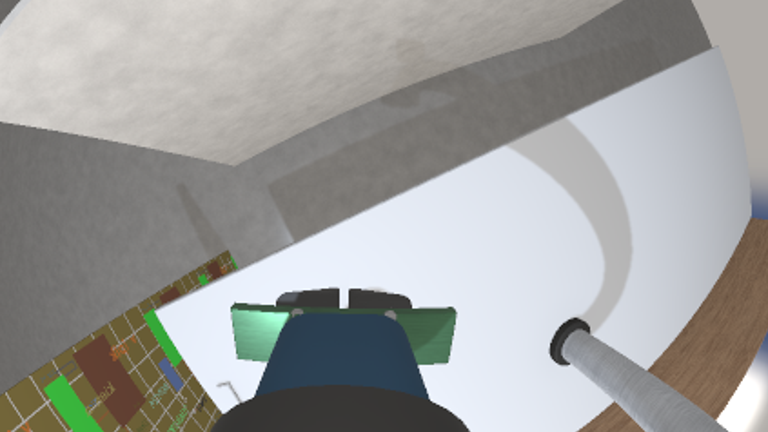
**Question:** In this wrist-cam shot, is the spot at (133, 29) on the left or the right side of the fingers? Return JSON.
**Answer:** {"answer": "left"}

**Question:** Is the spot at (336, 235) positioned to the left or right of the gripper in this frame? Return JSON.
**Answer:** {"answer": "left"}

**Question:** Along the approach direction, how far is the spot at (133, 29) past the fingertips? Use centimetres. Return JSON.
**Answer:** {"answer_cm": 13.0}

**Question:** Moving forward 40 centimeters along where it's aimed, does the hand stay short of the spot at (336, 235)? Return JSON.
**Answer:** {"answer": false}

**Question:** Sideways distance, fingertips to the spot at (209, 291)? Use centimetres. Return JSON. Use signs: + is right.
**Answer:** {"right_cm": -19.2}

